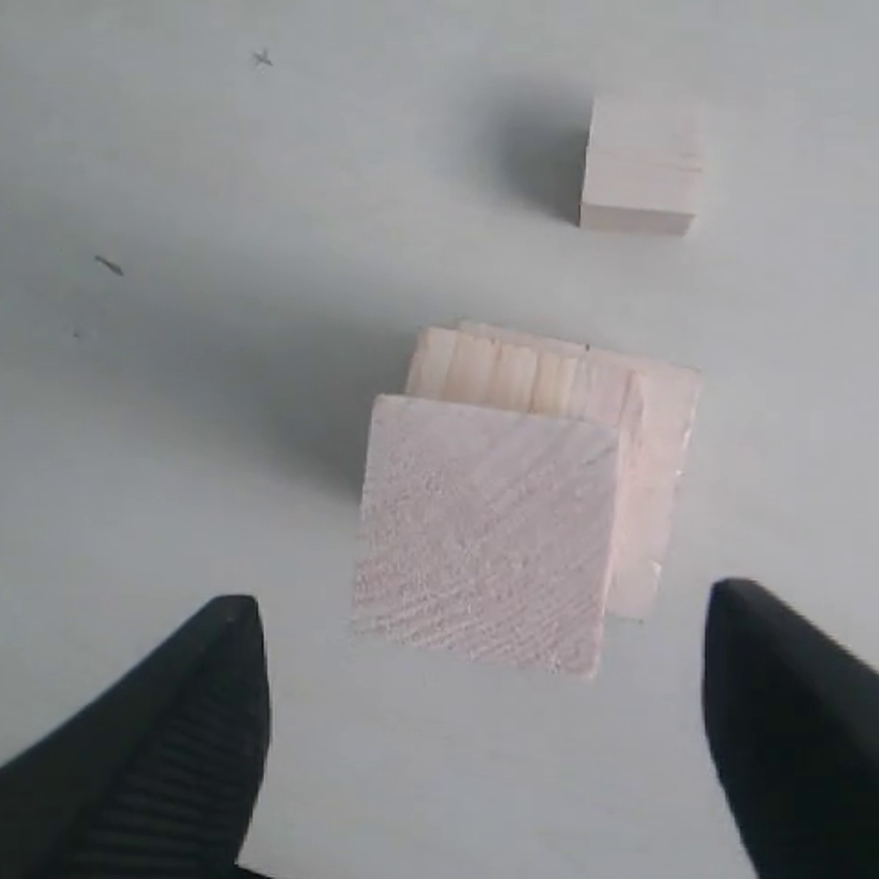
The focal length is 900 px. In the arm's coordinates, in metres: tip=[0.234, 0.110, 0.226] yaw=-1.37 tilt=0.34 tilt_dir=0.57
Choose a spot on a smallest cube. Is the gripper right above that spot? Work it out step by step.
Smallest cube: pixel (641, 182)
Where the gripper would land: (507, 569)
Gap right in the picture ≈ 0.035 m
Gap up in the picture ≈ 0.106 m
Picture right, in the arm's axes = (cos(yaw), sin(yaw)) = (cos(-1.37), sin(-1.37)) = (0.199, -0.980)
Picture up, in the arm's axes = (-sin(yaw), cos(yaw)) = (0.980, 0.199)
Move = gap right * picture right + gap up * picture up = 0.035 * (0.199, -0.980) + 0.106 * (0.980, 0.199) = (0.111, -0.013) m
Target = tip + move = (0.234, 0.110) + (0.111, -0.013) = (0.345, 0.097) m
Length of the move = sqrt(0.111^2 + (-0.013)^2) = 0.112 m
Lined up (within 0.02 m)? 0.112 >= 0.02, so no
